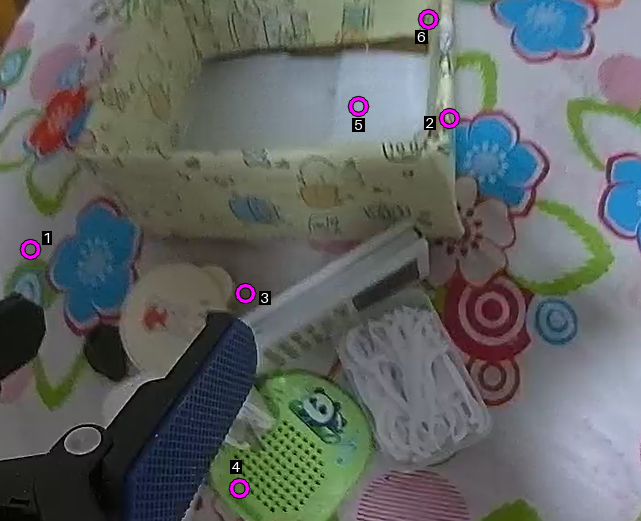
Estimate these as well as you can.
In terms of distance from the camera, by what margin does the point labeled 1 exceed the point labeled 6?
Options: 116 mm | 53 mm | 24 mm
53 mm
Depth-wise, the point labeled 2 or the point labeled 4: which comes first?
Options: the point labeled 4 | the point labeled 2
the point labeled 2
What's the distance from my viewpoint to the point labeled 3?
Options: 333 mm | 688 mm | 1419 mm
333 mm
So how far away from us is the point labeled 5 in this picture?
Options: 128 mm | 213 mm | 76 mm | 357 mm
357 mm
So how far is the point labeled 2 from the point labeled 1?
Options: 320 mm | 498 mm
320 mm
